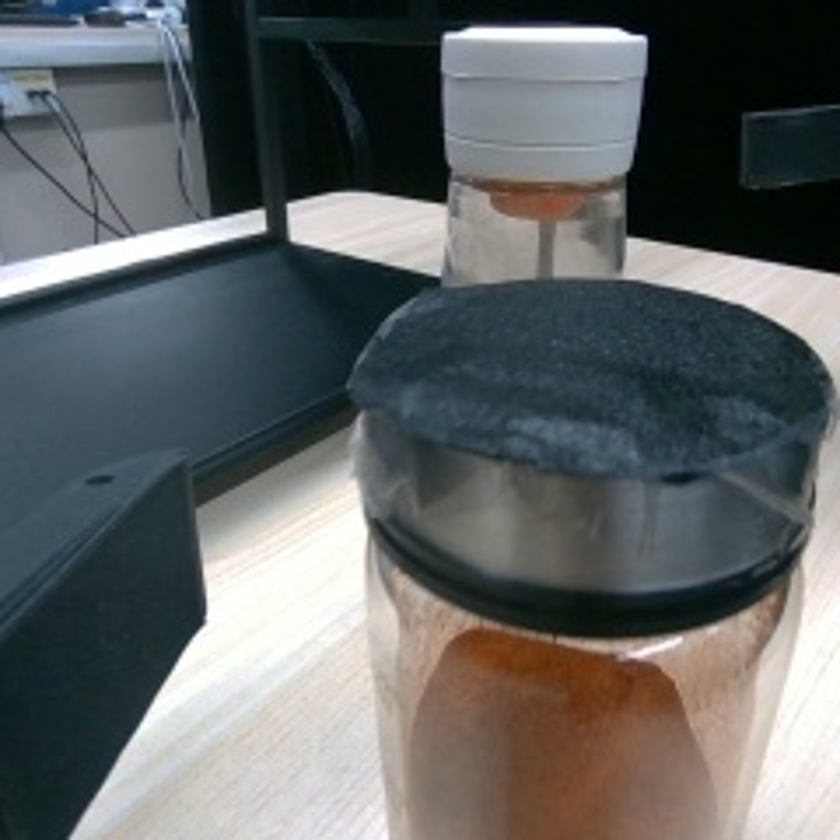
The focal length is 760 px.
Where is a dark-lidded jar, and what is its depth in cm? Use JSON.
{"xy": [596, 418], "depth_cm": 7.8}
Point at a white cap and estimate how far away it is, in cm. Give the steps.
Pixel: (540, 82)
Edge pixels: (442, 105), (638, 105)
Apparent size = 638 − 442 = 196 px
Actual size ≈ 5.4 cm
Distance = focal length × actual size / apparent size = 760 × 5.4 / 196 = 20.9 cm
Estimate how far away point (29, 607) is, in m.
0.061
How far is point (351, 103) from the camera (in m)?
1.335
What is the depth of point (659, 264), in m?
0.502
